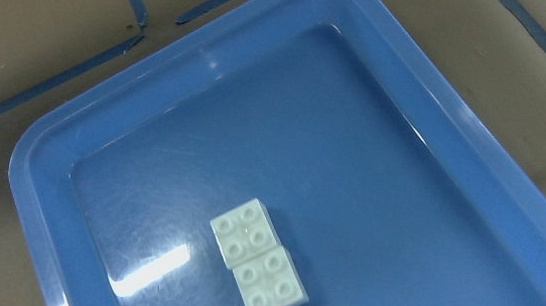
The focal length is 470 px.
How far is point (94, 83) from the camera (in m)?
0.358
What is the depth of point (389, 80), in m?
0.309
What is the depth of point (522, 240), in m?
0.255
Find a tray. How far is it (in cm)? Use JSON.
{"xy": [302, 105], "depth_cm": 32.1}
